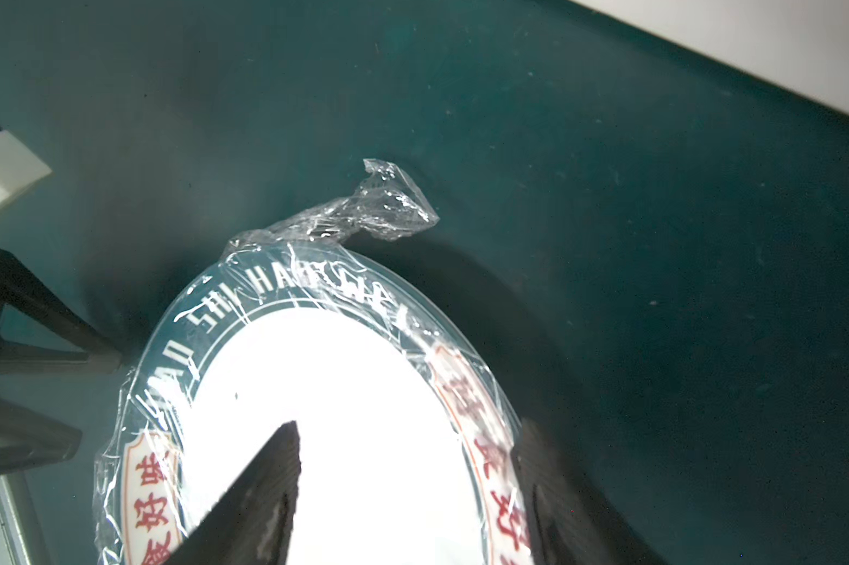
Input: By how much, and which way, is the plastic wrap @ (299, 335) off to the side of the gripper?
Output: The side offset from the fingertips to the plastic wrap @ (299, 335) works out to 45 mm to the left.
Input: After a 26 mm push forward along its pointing axis, is the end effector still shy of the plastic wrap @ (299, 335)?
Output: yes
